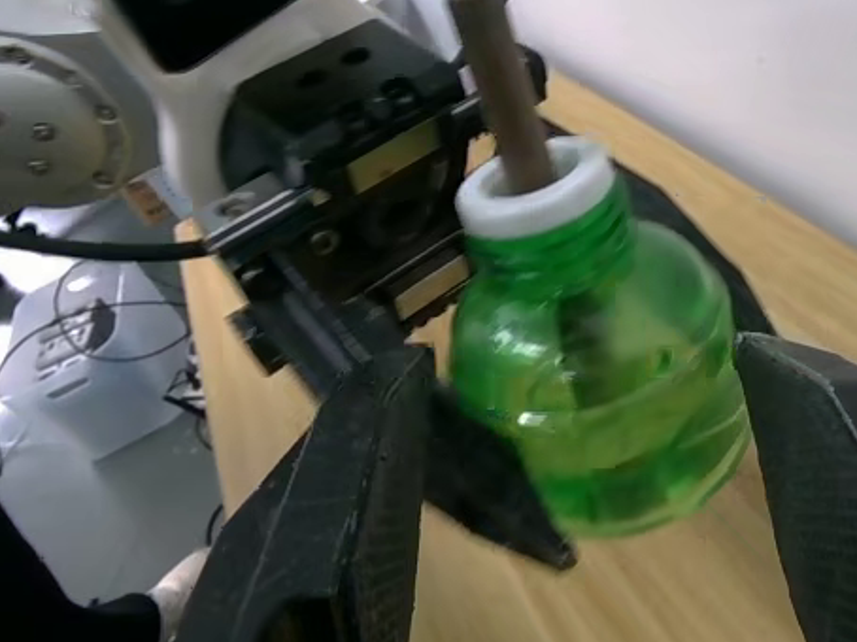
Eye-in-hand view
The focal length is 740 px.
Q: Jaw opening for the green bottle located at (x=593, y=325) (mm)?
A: approximately 41 mm
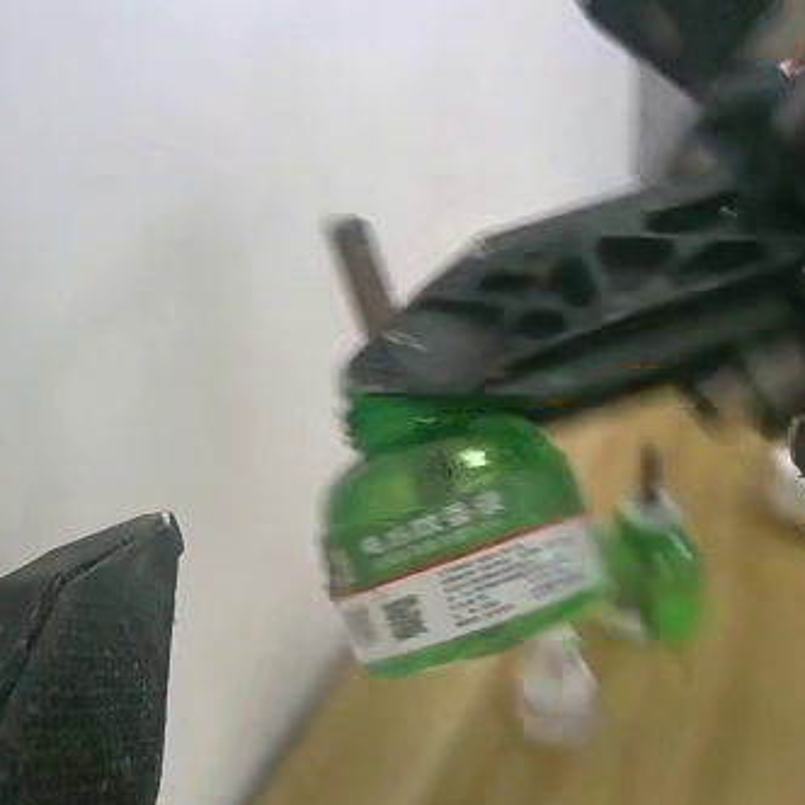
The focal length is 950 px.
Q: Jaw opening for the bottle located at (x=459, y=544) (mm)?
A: approximately 40 mm
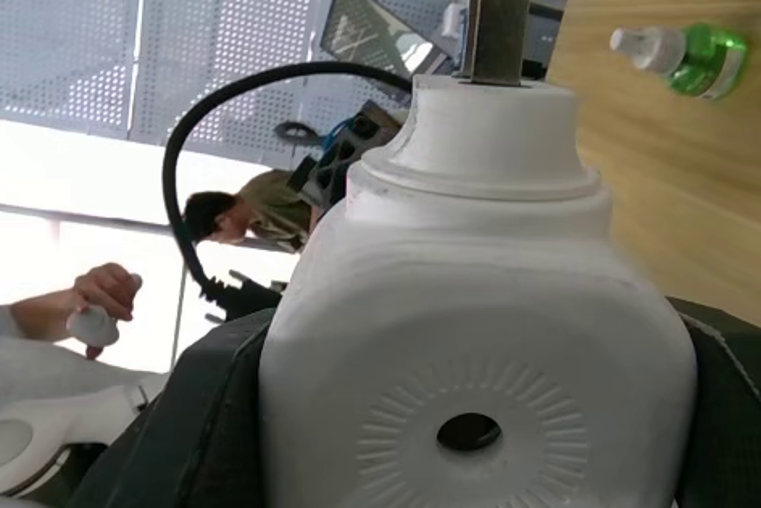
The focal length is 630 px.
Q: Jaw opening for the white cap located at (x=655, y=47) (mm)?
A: approximately 24 mm
